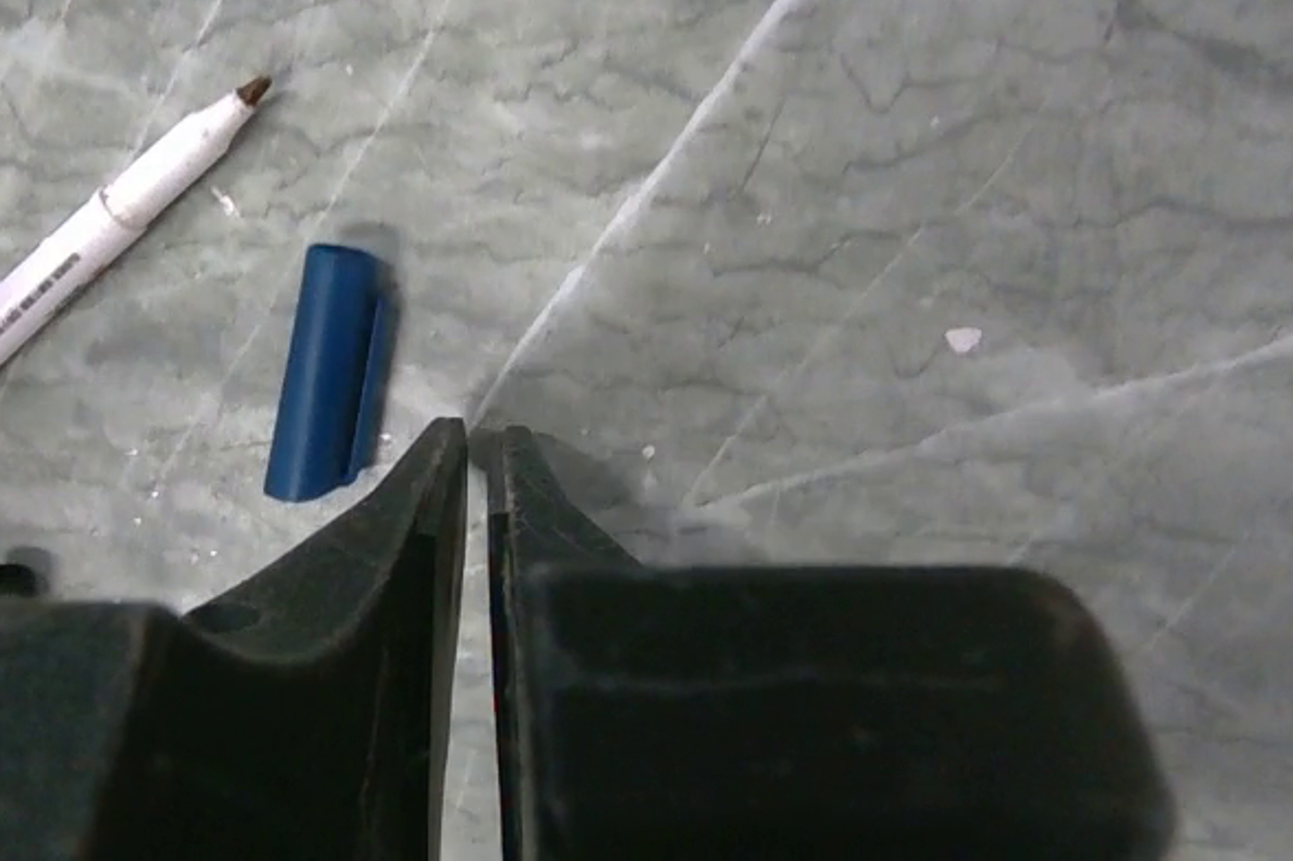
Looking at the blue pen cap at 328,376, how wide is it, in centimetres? My estimate is 1.6 cm.
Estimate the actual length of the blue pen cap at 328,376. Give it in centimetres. I'd guess 4.1 cm.
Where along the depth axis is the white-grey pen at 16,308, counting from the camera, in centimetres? Maybe 16.5 cm.
